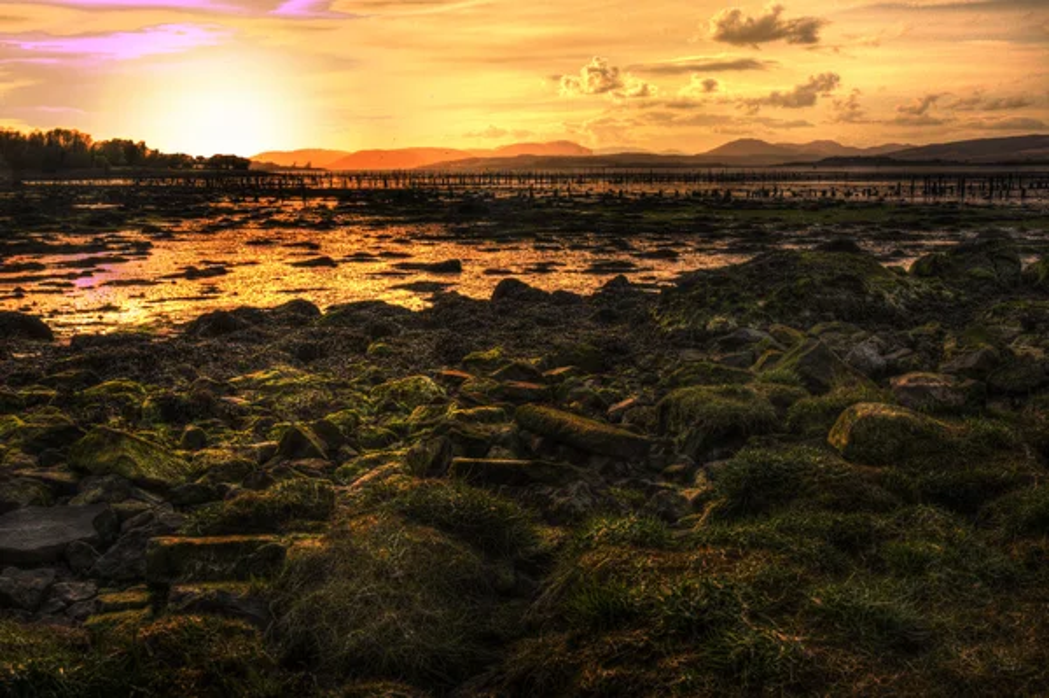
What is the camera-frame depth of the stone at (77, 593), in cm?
553.5
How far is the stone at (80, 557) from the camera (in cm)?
594.5
